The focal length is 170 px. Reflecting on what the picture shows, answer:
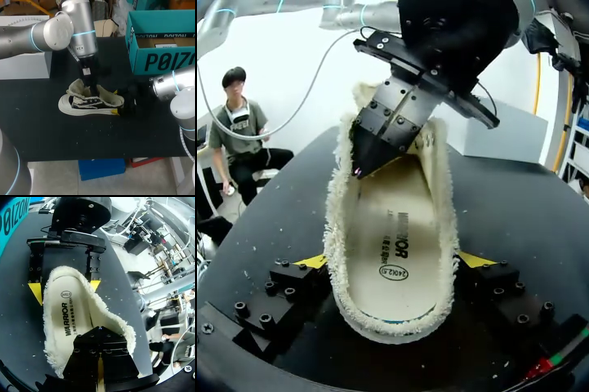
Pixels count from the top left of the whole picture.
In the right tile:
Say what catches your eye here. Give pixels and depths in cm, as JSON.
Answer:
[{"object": "insole", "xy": [391, 237], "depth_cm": 12.5}]

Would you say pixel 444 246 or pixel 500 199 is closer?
pixel 444 246

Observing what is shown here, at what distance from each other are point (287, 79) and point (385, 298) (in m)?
1.678

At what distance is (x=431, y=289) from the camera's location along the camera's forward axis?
0.087 metres

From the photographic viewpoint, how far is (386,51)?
0.324 feet

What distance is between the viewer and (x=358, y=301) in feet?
0.250

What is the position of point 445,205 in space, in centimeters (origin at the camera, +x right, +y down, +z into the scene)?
(3.2, 0.6, 10.1)

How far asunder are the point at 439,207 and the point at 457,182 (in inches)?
6.68

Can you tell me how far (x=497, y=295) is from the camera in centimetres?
5.6

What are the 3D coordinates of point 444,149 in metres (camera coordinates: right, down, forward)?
(0.035, -0.032, 0.112)

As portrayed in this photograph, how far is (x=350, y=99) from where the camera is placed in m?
1.191

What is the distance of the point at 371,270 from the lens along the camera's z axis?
0.320ft

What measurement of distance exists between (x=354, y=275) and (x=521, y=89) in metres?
1.865

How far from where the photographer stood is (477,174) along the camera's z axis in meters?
0.284

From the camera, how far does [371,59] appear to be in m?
1.015

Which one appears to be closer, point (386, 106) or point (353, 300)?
point (353, 300)

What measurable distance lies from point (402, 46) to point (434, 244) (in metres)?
0.155

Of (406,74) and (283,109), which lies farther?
(283,109)
